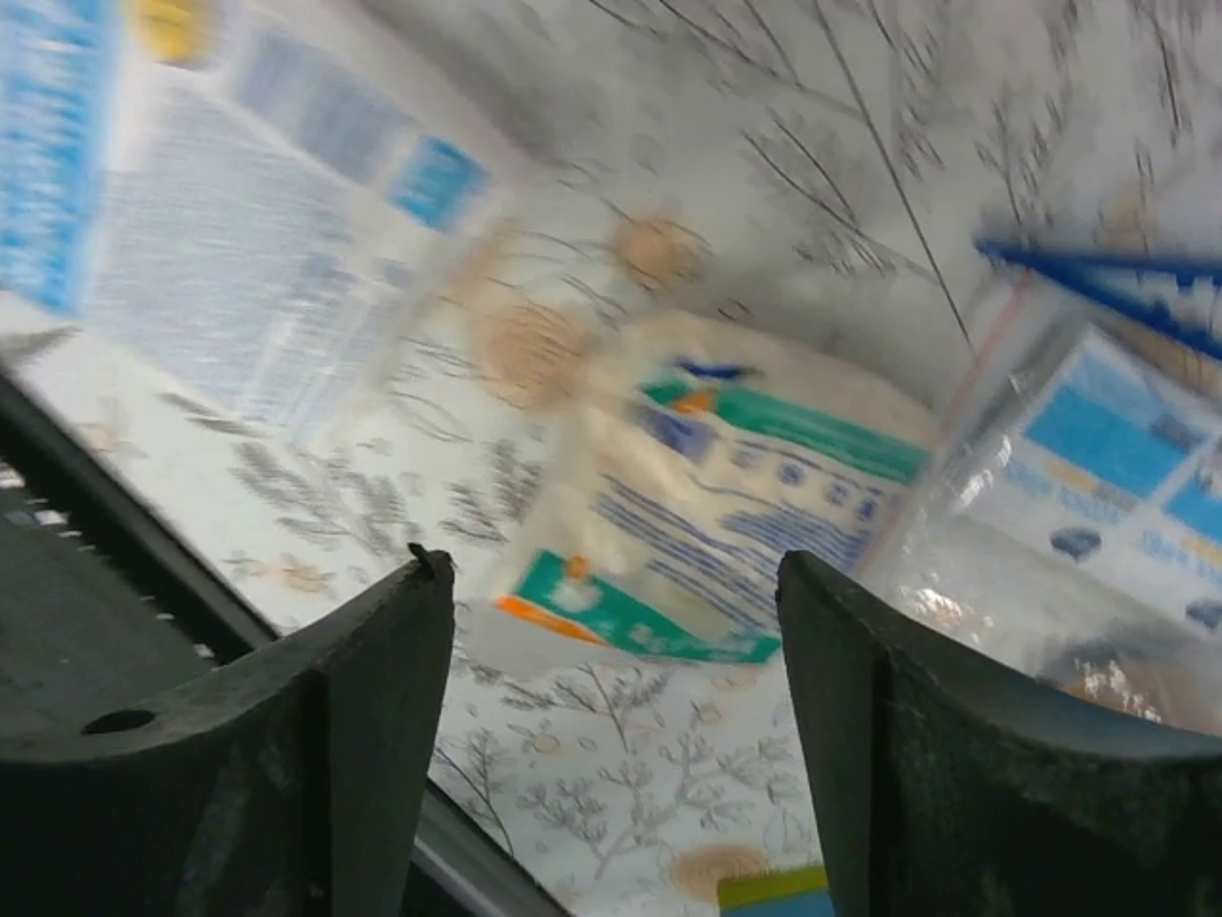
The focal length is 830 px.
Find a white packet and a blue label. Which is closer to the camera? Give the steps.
White packet: pixel (743, 459), depth ~ 18.6 cm
Blue label: pixel (440, 182), depth ~ 15.7 cm
Compare the depths: 15.7 < 18.6
Answer: blue label
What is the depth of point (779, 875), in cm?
30.8
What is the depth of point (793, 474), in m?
0.188
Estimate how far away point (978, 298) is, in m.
0.187
